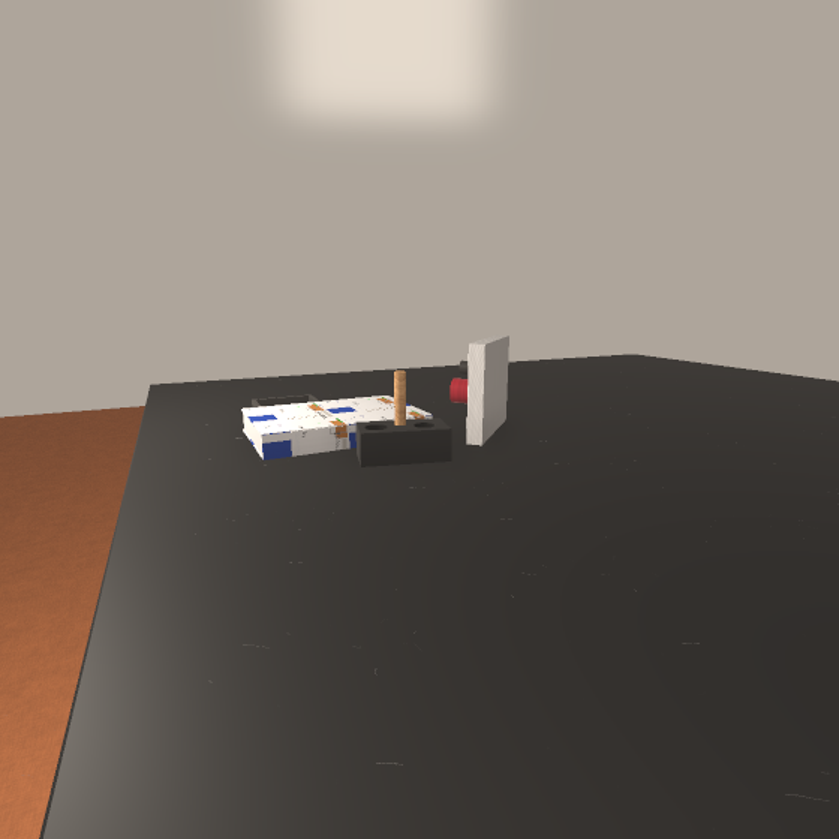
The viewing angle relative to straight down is 76 degrees.
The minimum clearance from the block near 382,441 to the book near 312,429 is 2.1cm.
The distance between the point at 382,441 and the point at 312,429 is 9.8cm.
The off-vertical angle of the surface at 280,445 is 0 degrees.
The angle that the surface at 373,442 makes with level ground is 90 degrees.
